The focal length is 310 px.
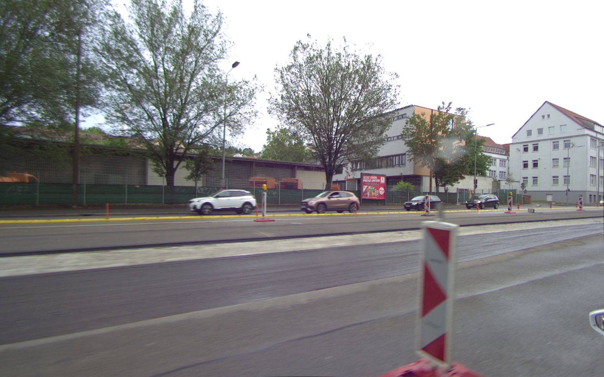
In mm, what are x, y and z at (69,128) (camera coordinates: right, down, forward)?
(-16621, -4203, 21901)

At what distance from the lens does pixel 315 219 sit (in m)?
14.0

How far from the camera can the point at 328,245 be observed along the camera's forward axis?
8625 millimetres

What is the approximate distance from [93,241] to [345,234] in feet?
23.8

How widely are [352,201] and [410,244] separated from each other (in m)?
12.2

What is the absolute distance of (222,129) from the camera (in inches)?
927

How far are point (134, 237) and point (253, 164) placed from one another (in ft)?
102

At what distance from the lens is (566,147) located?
6737 cm

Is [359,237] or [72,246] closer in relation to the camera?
[72,246]

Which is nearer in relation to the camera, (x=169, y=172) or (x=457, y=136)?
(x=169, y=172)

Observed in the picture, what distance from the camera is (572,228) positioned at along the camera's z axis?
13396 millimetres

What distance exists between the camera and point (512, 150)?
76286mm

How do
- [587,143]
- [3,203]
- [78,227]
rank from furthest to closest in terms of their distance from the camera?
1. [587,143]
2. [3,203]
3. [78,227]

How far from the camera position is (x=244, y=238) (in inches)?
357

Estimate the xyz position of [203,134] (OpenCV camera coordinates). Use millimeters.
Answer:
(-7573, -4072, 23229)

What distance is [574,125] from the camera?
6630cm

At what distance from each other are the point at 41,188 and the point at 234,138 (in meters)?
13.0

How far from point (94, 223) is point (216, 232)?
18.2 feet

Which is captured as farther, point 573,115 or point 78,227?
point 573,115

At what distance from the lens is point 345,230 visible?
11.1 metres

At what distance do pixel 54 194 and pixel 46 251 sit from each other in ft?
59.0

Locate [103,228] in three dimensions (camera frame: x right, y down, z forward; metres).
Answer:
(-6.21, 1.12, 9.55)

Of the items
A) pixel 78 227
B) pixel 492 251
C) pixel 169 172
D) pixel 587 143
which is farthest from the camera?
pixel 587 143
